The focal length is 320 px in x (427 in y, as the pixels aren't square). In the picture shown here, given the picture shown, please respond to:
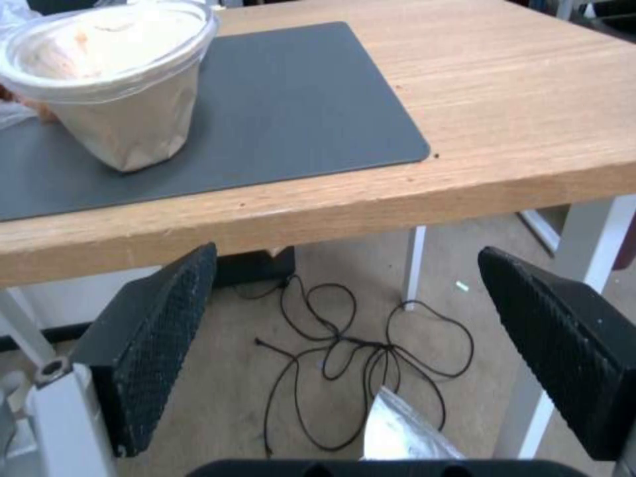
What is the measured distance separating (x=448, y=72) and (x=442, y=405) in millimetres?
737

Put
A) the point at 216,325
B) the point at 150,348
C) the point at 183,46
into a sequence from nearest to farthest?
the point at 150,348, the point at 183,46, the point at 216,325

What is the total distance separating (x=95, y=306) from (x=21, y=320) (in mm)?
186

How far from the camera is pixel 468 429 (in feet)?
2.690

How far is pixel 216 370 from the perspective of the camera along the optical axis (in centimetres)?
100.3

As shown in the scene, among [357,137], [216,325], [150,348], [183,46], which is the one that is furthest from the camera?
[216,325]

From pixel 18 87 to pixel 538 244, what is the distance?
150.7 cm

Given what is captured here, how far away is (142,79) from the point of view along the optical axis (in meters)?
0.180

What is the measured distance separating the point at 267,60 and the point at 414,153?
0.267 m

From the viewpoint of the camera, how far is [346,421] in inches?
34.18

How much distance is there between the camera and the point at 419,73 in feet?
1.149

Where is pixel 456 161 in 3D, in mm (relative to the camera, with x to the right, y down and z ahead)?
(96, -41, 220)

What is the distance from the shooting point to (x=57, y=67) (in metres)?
0.258

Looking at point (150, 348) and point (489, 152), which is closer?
point (150, 348)

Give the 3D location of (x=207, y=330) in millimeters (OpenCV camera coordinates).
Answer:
(-382, 236, 1105)

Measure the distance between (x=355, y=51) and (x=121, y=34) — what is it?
0.269m

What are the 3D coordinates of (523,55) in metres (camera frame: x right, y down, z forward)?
(0.232, -0.156, 0.358)

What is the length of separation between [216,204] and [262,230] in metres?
0.036

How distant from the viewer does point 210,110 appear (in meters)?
0.314

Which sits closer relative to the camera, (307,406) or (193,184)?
(193,184)

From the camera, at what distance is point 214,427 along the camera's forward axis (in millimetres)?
886

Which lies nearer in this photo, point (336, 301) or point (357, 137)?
point (357, 137)

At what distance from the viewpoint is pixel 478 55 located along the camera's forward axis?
37.7 centimetres
